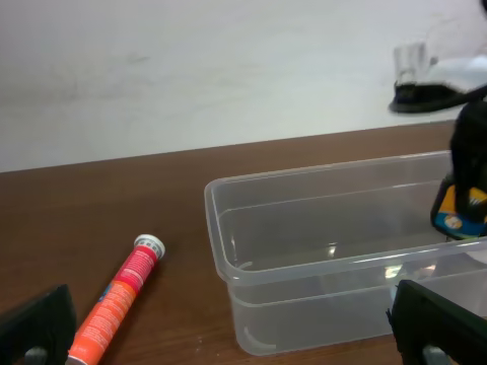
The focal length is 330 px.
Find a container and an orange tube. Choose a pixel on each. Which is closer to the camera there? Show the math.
Container: pixel (322, 233), depth ≈ 36.1 cm
Orange tube: pixel (96, 331), depth ≈ 26.2 cm
Comparison: 26.2 < 36.1
Closer to the camera: orange tube
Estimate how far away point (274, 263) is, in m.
0.355
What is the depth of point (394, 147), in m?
0.595
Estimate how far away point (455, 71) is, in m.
0.238
